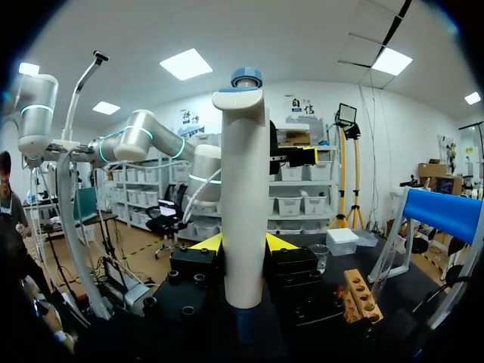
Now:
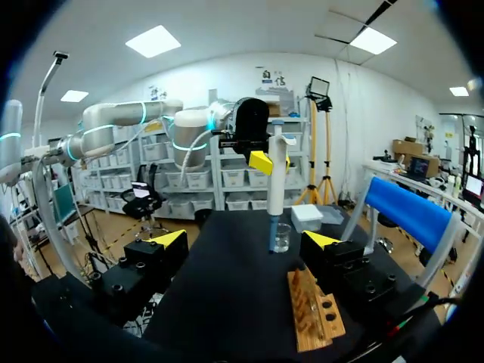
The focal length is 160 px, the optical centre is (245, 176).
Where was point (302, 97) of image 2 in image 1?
[331, 125]
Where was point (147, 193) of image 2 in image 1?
[174, 212]
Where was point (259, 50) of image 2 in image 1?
[288, 78]
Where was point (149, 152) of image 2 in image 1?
[179, 173]
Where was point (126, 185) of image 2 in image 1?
[152, 202]
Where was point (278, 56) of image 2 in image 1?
[306, 84]
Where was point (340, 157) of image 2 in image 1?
[368, 186]
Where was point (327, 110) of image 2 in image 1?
[355, 138]
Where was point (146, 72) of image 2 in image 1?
[179, 94]
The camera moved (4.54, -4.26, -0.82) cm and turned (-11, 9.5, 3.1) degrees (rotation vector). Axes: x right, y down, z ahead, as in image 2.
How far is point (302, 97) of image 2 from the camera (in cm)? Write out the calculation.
Match in image 1: (331, 125)
Lens distortion: too large to triangulate
Depth by eye: about 205.3 cm
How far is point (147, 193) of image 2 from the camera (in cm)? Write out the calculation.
Match in image 1: (174, 212)
Lens distortion: too large to triangulate
Depth by eye: about 164.8 cm
